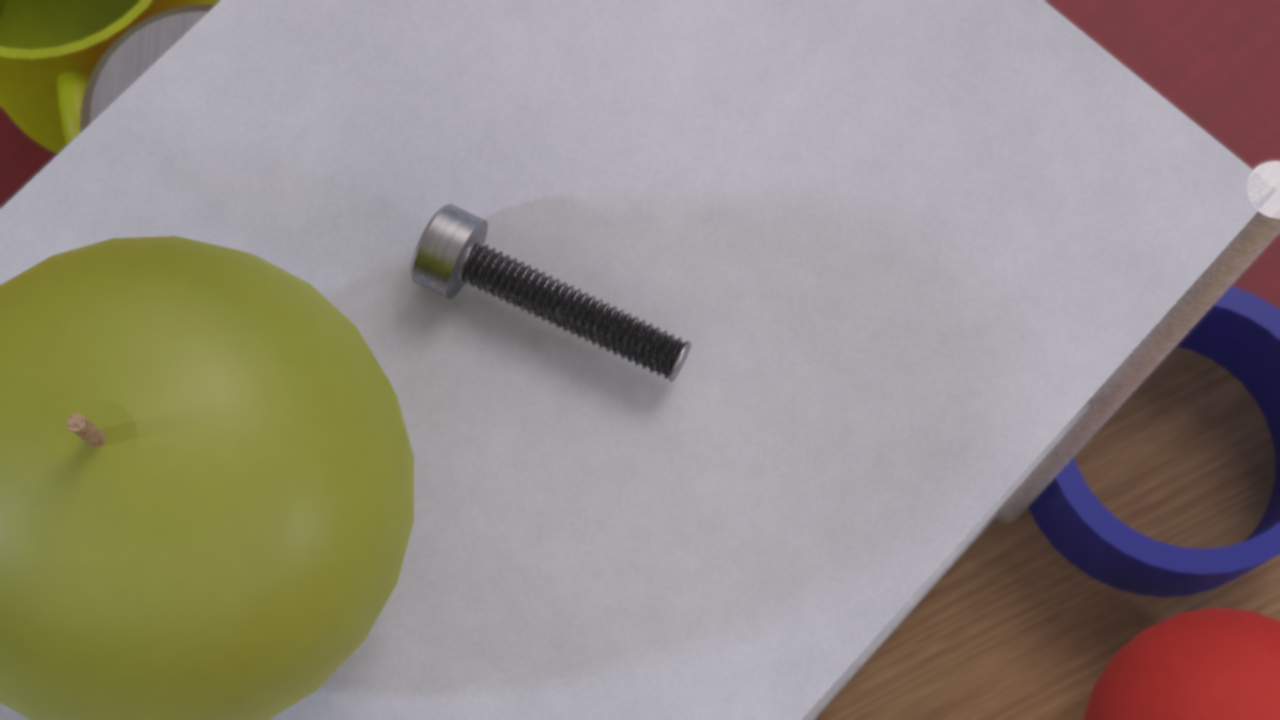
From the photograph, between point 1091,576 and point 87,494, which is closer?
point 87,494

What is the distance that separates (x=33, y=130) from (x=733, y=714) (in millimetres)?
419

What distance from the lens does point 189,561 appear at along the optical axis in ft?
0.92

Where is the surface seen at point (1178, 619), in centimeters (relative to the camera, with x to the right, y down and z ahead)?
(15.7, 7.6, 59.7)

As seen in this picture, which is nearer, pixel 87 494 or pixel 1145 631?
pixel 87 494

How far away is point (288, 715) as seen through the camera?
13.51 inches

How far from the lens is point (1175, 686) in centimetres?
57.3

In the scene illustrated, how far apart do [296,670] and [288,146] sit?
0.362 ft

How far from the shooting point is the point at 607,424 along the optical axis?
0.35 meters

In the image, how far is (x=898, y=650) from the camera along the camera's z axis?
645mm

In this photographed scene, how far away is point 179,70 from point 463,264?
6.8 cm

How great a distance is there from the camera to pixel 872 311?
36.0cm

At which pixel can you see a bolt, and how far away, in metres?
(473, 262), 0.352 metres

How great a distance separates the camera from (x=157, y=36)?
56.9cm

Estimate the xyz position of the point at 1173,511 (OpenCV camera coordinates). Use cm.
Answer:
(17.1, 4.9, 65.5)

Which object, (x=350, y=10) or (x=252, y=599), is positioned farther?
(x=350, y=10)

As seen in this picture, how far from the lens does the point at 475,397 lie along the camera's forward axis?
0.36 meters

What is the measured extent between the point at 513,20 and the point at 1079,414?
201 millimetres
